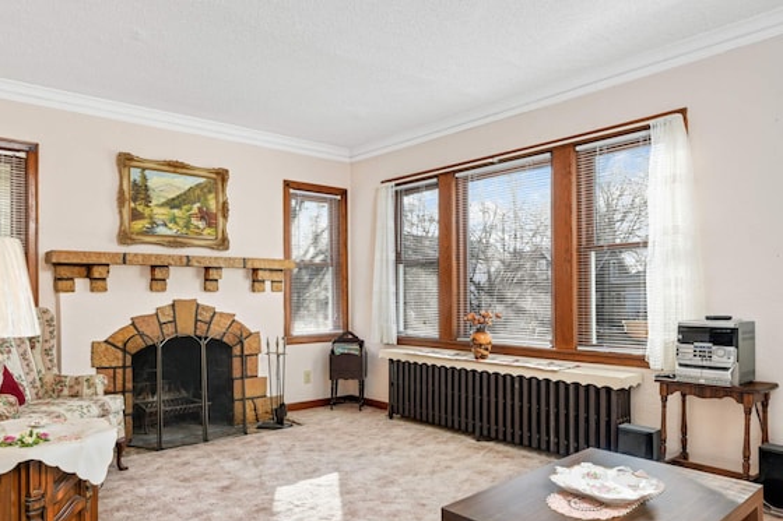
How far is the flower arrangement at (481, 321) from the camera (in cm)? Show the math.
Endpoints: (465, 320), (501, 315)
Physical size ≈ 31.1 cm
Size in pixels = sqrt((501 - 465)^2 + (320 - 315)^2) = 36 px
Focal length ≈ 540 px
Depth = focal length * physical size / size in pixels = 540 * 31.1 / 36 = 466.5 cm
